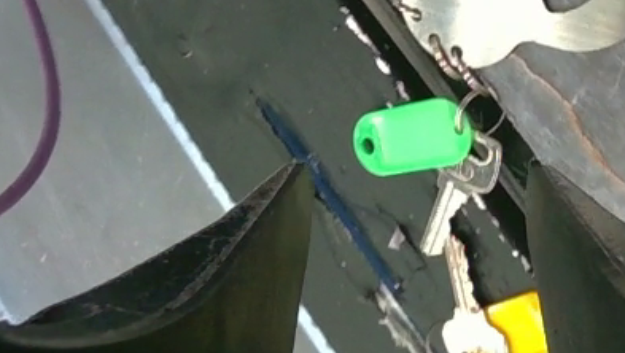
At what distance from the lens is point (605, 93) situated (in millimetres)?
175

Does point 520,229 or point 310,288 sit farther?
point 310,288

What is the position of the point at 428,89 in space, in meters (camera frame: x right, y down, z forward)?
(0.039, -0.029, 0.223)

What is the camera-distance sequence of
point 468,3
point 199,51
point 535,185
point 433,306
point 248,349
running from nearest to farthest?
point 248,349, point 535,185, point 468,3, point 433,306, point 199,51

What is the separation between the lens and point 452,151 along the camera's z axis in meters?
0.214

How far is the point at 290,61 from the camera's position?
9.98 inches

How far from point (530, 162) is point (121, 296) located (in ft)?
0.483

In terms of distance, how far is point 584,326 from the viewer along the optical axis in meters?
0.096

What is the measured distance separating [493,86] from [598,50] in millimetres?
36

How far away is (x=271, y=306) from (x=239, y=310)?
20 mm

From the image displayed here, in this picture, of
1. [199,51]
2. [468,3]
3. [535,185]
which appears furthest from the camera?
[199,51]

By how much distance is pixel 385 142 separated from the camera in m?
0.229

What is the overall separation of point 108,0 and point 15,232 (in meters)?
0.255

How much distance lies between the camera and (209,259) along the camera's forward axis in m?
0.099

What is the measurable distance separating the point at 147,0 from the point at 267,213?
20.9 cm

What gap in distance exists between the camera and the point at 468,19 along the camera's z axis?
0.640 feet

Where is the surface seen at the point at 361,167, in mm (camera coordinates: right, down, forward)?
(19, -3, 250)

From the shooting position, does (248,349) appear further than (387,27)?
No

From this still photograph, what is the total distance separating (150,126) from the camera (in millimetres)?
339

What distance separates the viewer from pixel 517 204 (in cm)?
21.7

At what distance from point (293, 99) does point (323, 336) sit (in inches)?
4.29

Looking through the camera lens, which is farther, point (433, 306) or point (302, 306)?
point (302, 306)

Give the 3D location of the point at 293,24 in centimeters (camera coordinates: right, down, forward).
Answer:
(-0.6, -5.4, 24.6)
